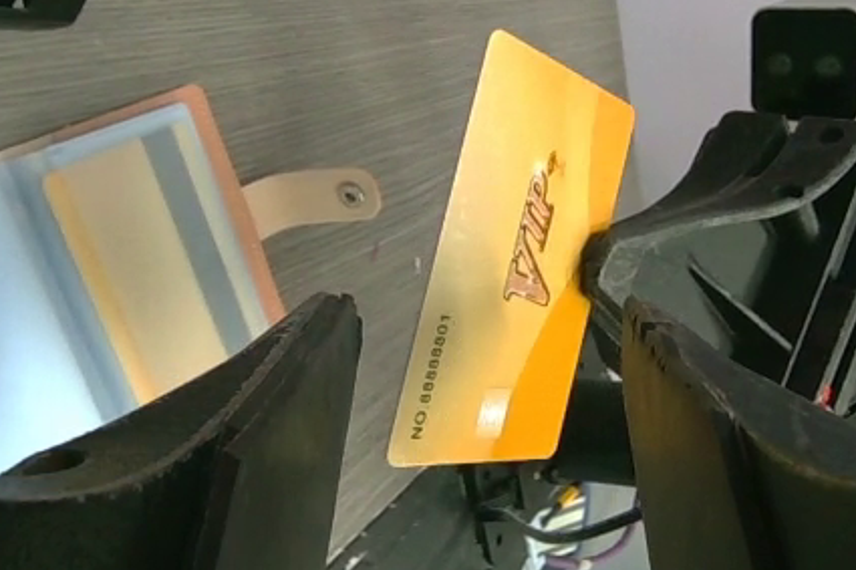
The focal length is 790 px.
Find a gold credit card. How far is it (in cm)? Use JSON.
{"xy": [548, 137], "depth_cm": 16.7}
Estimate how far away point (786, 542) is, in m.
0.066
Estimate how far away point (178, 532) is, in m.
0.066
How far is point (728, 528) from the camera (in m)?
0.083
